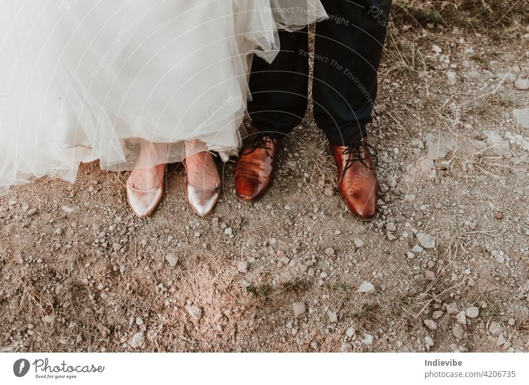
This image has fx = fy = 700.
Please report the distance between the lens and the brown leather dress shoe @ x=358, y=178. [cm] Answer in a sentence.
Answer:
The distance from the camera to the brown leather dress shoe @ x=358, y=178 is 165.4 centimeters.
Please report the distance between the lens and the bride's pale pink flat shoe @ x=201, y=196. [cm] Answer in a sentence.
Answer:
The distance from the camera to the bride's pale pink flat shoe @ x=201, y=196 is 164.2 centimeters.
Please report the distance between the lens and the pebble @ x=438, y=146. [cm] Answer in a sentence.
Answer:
The distance from the camera to the pebble @ x=438, y=146 is 177.8 centimeters.
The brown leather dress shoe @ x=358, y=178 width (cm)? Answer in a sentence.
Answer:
The span of the brown leather dress shoe @ x=358, y=178 from edge to edge is 9.1 centimeters.
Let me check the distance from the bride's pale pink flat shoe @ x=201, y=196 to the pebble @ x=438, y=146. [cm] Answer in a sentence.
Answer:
From the bride's pale pink flat shoe @ x=201, y=196 to the pebble @ x=438, y=146 it is 62.3 centimeters.
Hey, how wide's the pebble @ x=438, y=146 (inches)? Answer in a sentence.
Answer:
Width-wise, the pebble @ x=438, y=146 comes in at 2.6 inches.
